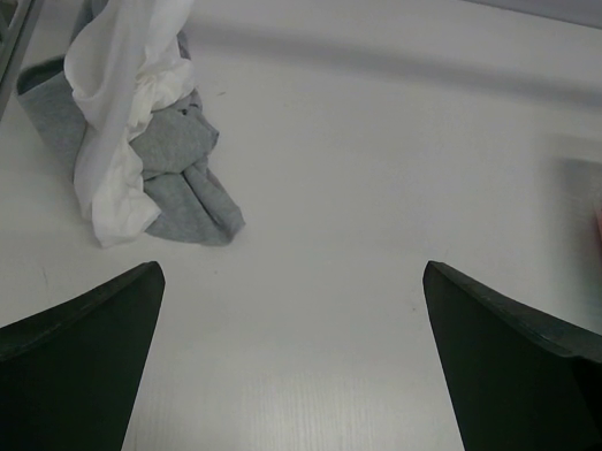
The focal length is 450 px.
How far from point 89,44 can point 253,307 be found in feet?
0.840

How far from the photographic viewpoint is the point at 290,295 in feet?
1.431

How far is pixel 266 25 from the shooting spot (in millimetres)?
582

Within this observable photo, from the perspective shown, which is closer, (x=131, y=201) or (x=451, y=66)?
(x=131, y=201)

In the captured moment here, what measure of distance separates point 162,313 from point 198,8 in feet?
1.283

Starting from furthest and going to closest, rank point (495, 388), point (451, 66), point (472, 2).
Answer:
point (472, 2)
point (451, 66)
point (495, 388)

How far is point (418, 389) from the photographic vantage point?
0.426 m

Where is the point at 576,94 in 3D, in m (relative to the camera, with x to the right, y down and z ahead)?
(0.414, -0.196, 0.672)

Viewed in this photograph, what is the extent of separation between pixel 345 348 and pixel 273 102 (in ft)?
0.948

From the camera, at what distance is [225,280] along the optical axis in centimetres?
42.7

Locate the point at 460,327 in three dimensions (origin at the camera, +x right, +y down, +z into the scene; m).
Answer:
(0.042, 0.027, 0.119)

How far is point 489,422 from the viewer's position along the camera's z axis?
0.334 feet

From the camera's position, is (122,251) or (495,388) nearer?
(495,388)

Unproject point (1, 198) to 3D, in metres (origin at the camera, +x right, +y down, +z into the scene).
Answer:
(-0.276, -0.025, 0.410)

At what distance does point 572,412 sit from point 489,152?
55.8 cm

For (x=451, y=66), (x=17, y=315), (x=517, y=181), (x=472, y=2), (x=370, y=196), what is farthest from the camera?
(x=472, y=2)

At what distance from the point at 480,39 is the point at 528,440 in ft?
2.324

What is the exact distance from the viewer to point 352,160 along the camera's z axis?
1.710 ft

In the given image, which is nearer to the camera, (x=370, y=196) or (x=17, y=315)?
(x=17, y=315)

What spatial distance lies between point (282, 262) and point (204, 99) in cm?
21.2

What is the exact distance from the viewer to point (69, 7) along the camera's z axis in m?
0.521

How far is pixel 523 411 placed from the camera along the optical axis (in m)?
0.087

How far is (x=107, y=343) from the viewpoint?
107 millimetres
